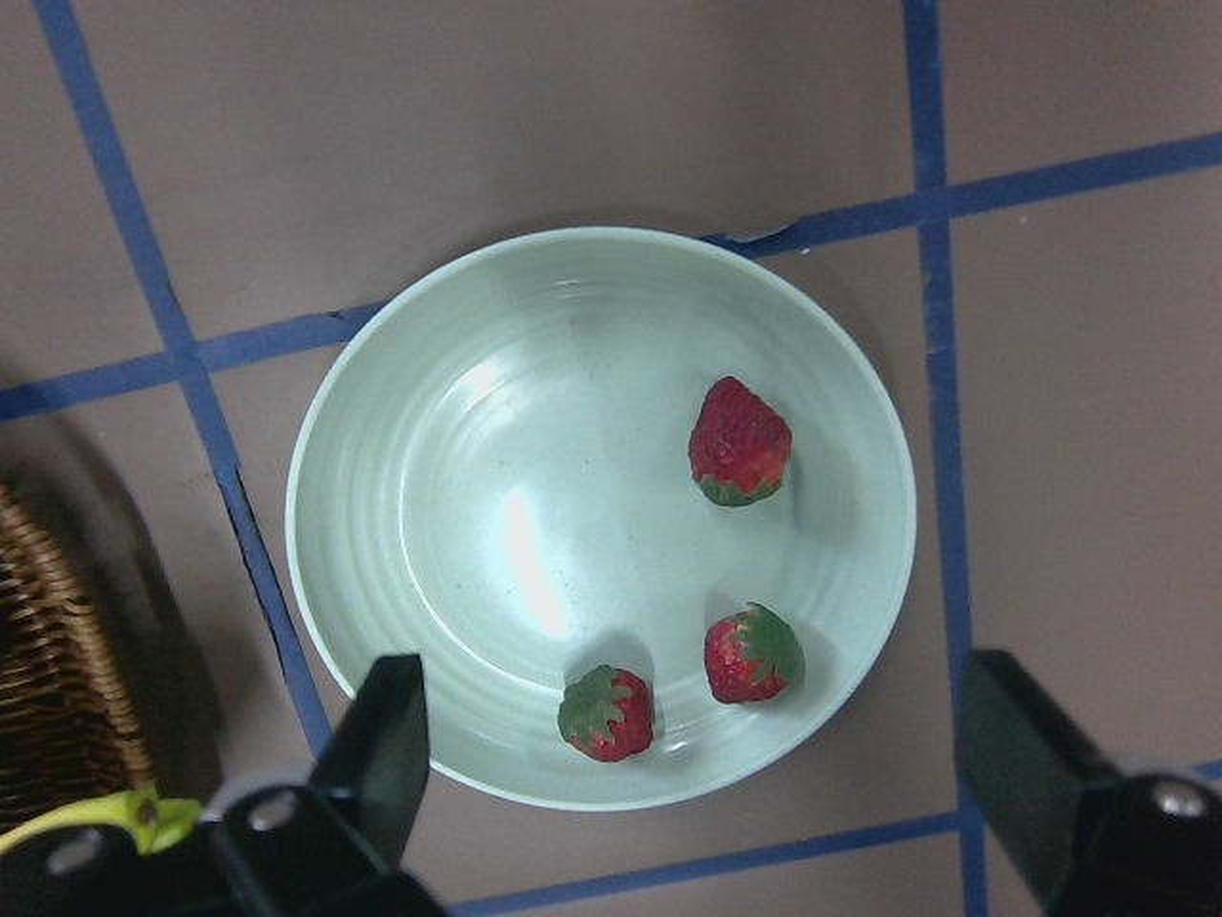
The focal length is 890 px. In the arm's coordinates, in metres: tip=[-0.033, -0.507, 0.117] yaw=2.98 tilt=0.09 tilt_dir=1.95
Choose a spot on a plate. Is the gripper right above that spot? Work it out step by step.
Plate: pixel (499, 516)
Going straight down, the gripper lands at: (651, 457)
Offset right in the image ~ -0.051 m
Offset up in the image ~ -0.018 m
Image right, in the arm's axes = (cos(yaw), sin(yaw)) = (cos(2.98), sin(2.98)) = (-0.987, 0.161)
Image up, in the arm's axes = (-sin(yaw), cos(yaw)) = (-0.161, -0.987)
Move = offset right * image right + offset up * image up = -0.051 * (-0.987, 0.161) + (-0.018) * (-0.161, -0.987) = (0.053, 0.010) m
Target = tip + move = (-0.033, -0.507) + (0.053, 0.010) = (0.020, -0.497) m
Length of the move = sqrt(0.053**2 + 0.010**2) = 0.054 m
Lined up (within 0.02 m)? 0.054 >= 0.02, so no
